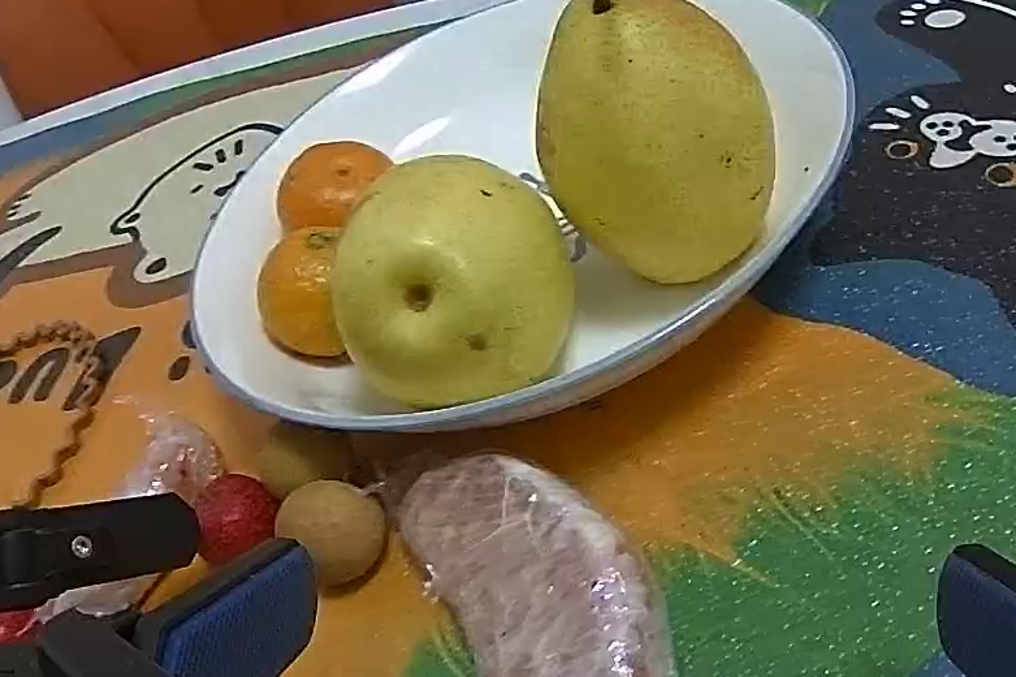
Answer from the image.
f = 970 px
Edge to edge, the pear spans 0.07 m.
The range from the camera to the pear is 0.22 m.
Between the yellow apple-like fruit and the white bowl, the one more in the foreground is the yellow apple-like fruit.
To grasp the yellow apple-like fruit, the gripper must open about 0.06 m.
